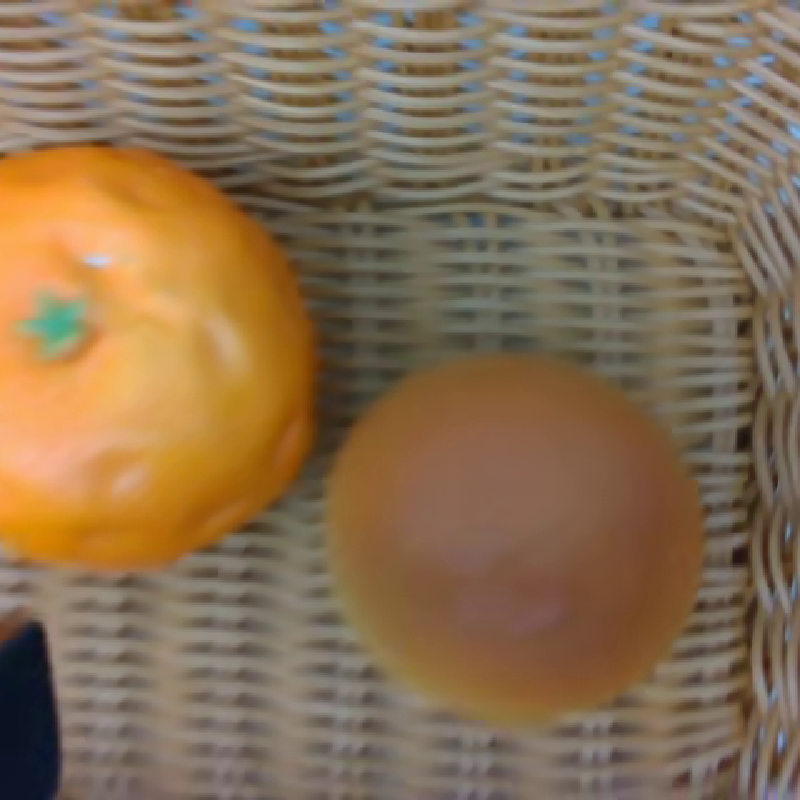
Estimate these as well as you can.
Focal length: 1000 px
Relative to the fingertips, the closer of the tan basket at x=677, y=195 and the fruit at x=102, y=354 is the fruit.
